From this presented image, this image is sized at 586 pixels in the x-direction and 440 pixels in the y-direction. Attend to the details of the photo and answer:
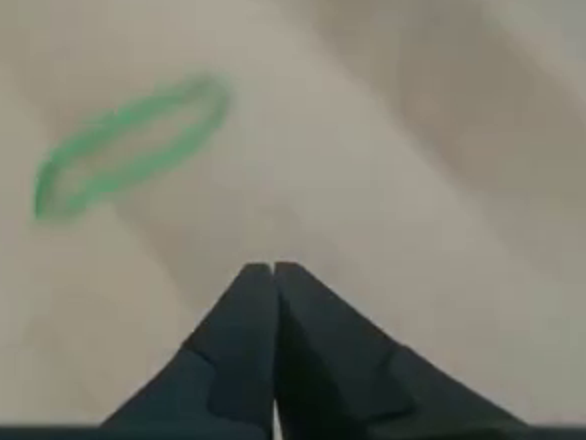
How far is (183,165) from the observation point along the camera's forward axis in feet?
0.731

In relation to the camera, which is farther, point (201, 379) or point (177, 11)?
point (177, 11)

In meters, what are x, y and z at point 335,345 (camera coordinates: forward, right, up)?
(0.078, 0.005, -0.014)

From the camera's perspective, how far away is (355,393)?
6.7 cm

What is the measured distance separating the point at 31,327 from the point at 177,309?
0.053 meters

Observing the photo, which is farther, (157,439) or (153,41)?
(153,41)

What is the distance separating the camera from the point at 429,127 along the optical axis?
220 mm

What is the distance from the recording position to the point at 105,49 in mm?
228

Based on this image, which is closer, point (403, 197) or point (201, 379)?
point (201, 379)

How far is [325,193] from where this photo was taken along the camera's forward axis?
8.66 inches

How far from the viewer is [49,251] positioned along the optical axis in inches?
8.75

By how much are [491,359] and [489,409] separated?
155mm

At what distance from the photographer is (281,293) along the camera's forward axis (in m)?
0.094

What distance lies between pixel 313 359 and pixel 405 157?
15.1cm

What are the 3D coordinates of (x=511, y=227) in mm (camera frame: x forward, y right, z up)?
(217, 68, -2)

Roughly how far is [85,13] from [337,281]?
0.133 m

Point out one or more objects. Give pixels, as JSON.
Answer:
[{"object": "single green band", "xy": [131, 147]}]

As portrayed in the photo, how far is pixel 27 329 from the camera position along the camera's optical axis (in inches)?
8.68
